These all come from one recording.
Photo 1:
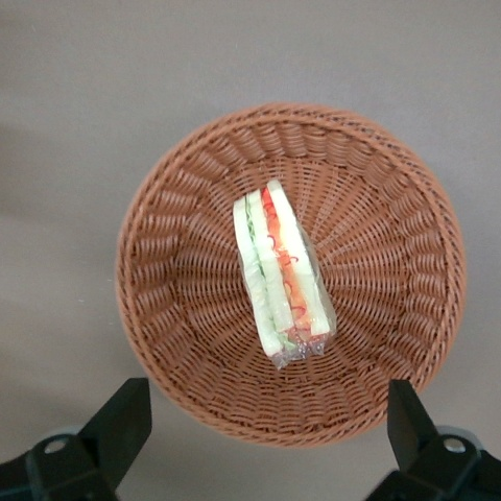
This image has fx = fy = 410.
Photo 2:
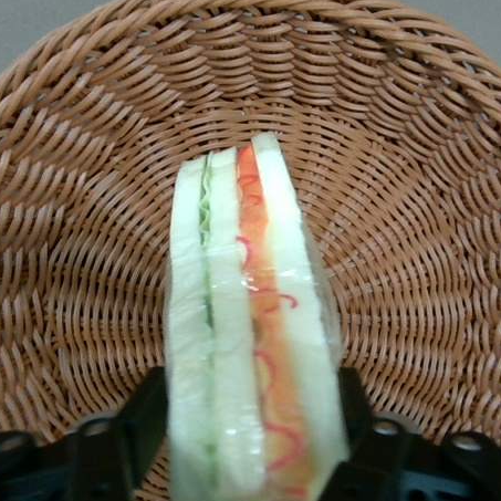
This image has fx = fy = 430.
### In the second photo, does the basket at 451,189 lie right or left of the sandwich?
right

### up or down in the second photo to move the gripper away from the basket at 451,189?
down

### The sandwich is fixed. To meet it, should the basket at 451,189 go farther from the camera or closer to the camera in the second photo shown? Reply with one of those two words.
closer

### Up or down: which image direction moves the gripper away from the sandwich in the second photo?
down

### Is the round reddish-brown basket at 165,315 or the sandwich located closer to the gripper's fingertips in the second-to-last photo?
the sandwich

